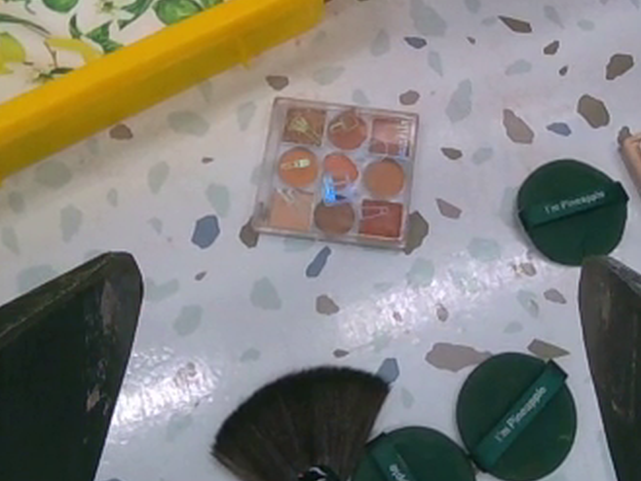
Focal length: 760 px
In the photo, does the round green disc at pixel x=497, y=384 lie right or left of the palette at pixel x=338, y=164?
Right
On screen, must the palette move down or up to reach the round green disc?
Down
